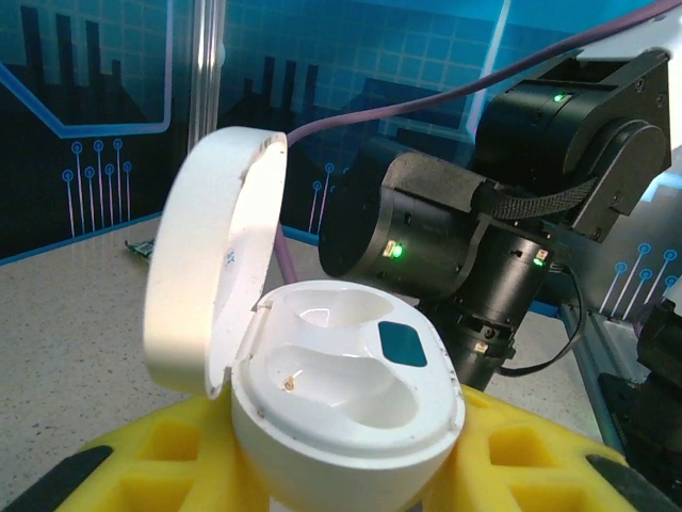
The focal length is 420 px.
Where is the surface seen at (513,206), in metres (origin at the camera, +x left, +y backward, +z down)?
(-0.077, -0.184, -0.022)

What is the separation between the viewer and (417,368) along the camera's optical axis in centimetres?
7.0

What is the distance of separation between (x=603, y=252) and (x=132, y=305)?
0.694 metres

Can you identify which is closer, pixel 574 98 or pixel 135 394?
pixel 574 98

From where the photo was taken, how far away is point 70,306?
0.454 metres

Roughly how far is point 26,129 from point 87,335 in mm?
306

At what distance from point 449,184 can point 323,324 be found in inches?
4.74

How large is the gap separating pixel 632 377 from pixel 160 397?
0.558m

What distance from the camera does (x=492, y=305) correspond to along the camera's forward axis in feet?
0.706

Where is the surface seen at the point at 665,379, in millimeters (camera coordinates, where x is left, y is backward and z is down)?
(-304, -384, 116)

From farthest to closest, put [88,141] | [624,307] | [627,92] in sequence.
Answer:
1. [624,307]
2. [88,141]
3. [627,92]

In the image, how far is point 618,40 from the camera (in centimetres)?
21.7

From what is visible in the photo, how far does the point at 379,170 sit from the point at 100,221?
0.647 meters

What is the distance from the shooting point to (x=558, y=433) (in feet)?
0.213

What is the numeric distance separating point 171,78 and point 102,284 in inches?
16.32

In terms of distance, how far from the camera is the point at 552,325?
62.5 centimetres

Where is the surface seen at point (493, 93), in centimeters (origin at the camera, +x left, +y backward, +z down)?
(-24.1, -64.9, -25.5)

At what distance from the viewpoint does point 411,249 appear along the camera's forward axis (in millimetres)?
181

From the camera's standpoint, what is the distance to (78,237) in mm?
639

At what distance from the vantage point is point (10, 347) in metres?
0.381

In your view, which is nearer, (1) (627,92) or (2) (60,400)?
(1) (627,92)

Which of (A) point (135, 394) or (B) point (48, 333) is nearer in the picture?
(A) point (135, 394)

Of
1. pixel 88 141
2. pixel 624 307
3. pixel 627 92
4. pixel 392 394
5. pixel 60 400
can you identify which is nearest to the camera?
pixel 392 394
